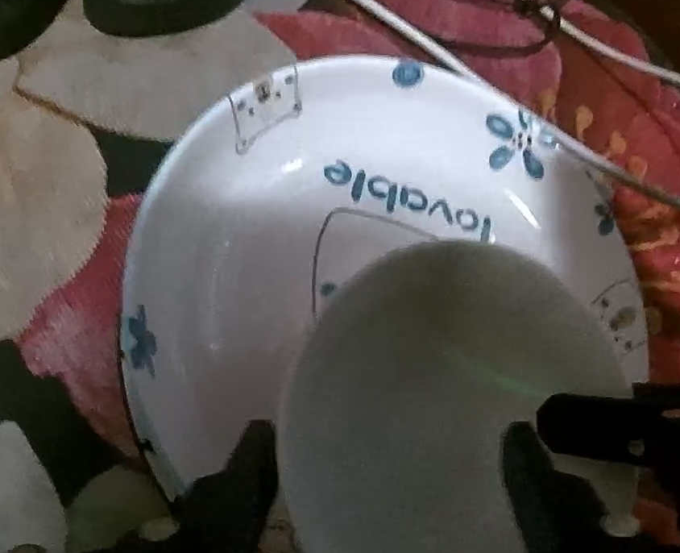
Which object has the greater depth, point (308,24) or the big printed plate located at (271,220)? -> point (308,24)
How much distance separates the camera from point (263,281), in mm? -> around 162 millimeters
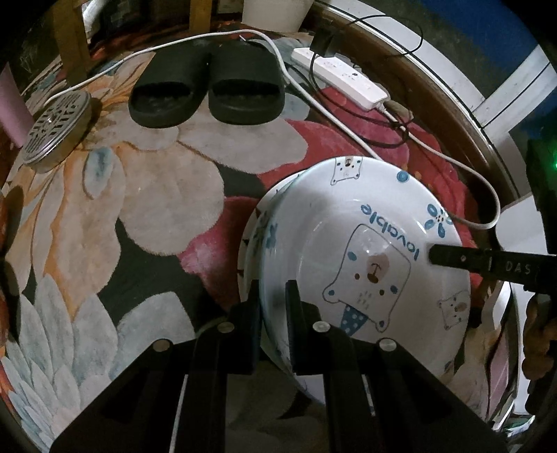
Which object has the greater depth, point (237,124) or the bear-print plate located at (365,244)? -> point (237,124)
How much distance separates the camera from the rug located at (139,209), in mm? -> around 172 millimeters
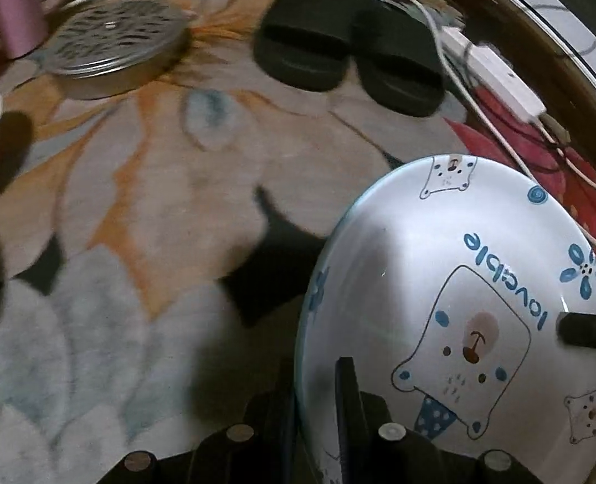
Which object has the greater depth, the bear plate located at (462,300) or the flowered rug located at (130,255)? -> the flowered rug
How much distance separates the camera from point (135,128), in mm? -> around 237 millimeters
